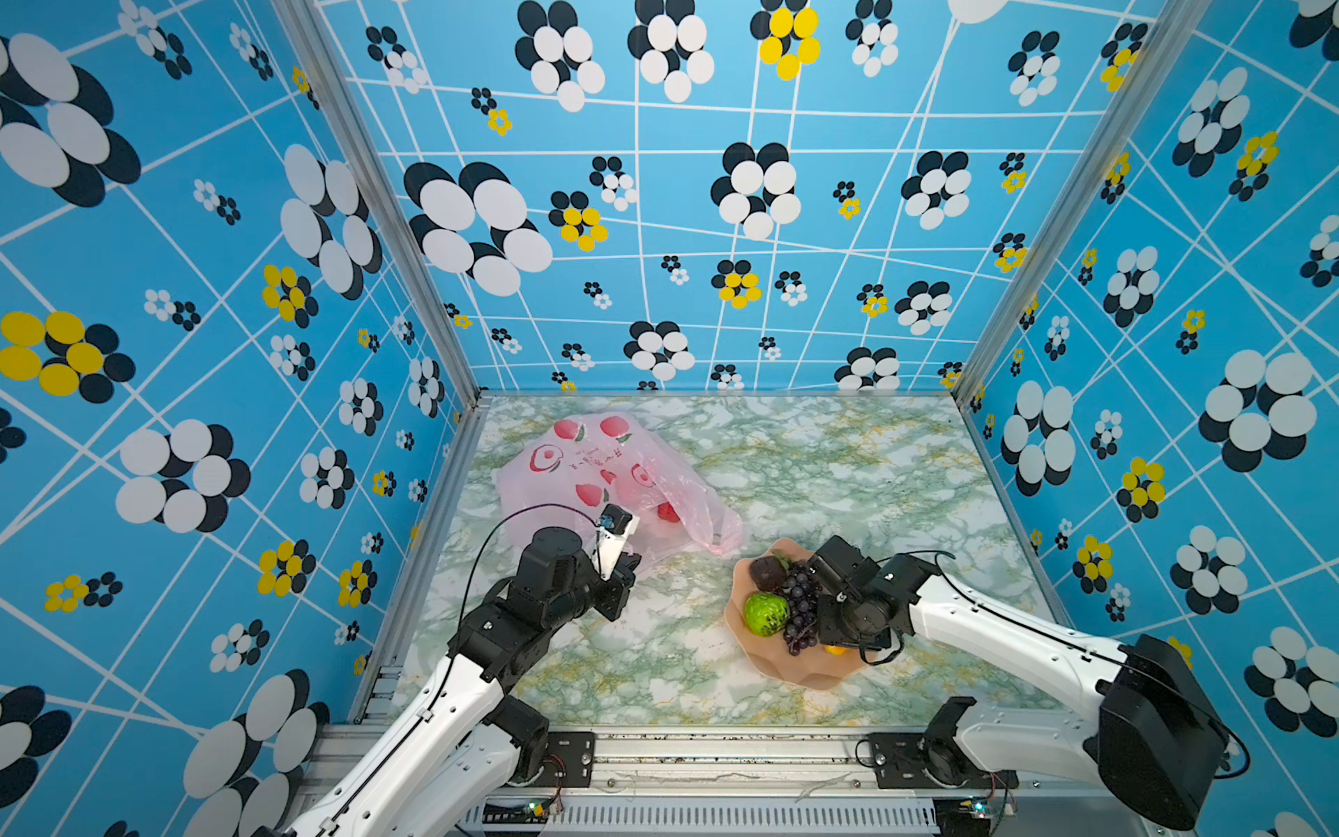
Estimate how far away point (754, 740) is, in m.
0.79
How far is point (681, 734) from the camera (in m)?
0.79
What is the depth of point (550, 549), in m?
0.57
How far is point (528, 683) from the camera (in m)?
0.83
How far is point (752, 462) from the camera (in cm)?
110.3
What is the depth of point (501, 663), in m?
0.52
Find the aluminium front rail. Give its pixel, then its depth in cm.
(679, 780), 73.9 cm
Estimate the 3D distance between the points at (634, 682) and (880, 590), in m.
0.44
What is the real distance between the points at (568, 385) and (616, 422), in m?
0.34
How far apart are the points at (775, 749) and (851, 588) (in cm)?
31.0
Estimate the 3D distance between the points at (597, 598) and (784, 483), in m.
0.54
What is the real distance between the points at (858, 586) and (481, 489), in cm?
76.5
